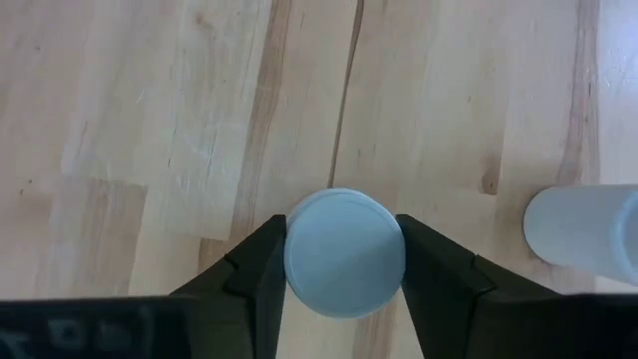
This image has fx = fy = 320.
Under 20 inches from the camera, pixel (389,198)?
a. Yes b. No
a.
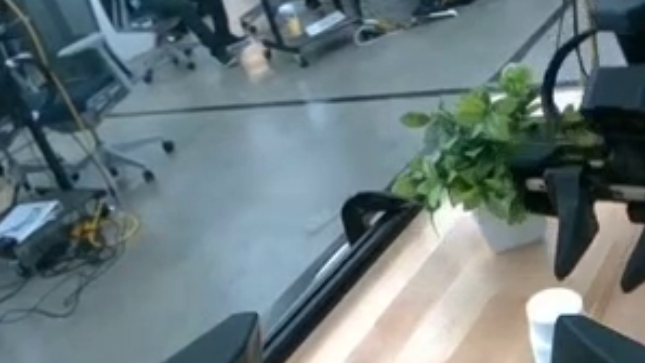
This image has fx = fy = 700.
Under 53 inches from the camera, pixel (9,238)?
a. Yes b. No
b.
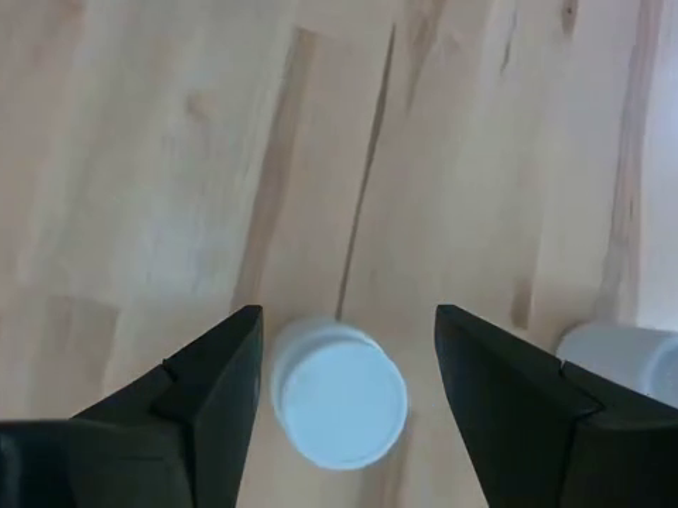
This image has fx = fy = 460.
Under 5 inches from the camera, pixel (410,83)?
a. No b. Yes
a.
